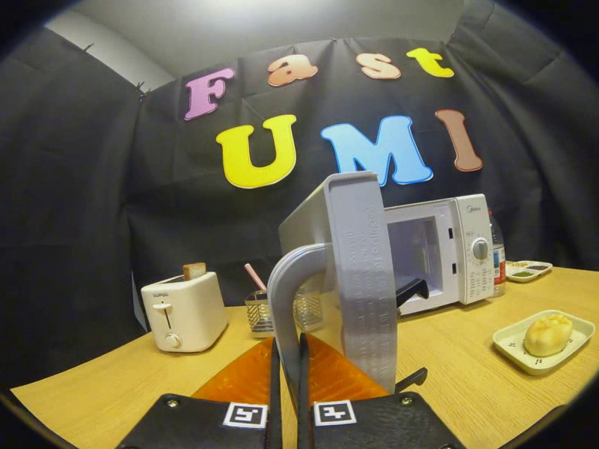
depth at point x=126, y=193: 0.86 meters
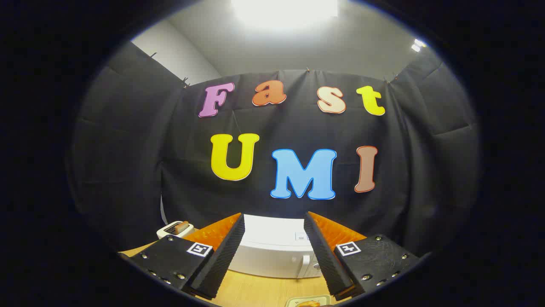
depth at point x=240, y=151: 0.75 meters
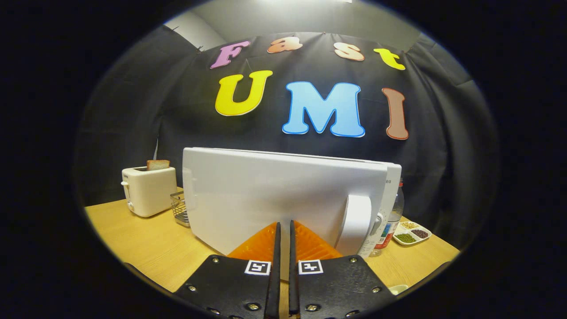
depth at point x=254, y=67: 0.60 meters
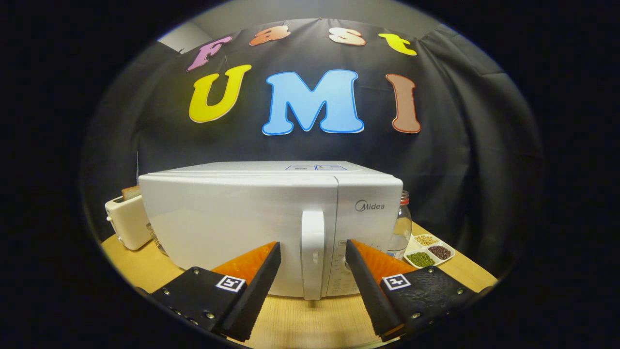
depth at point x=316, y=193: 0.14 meters
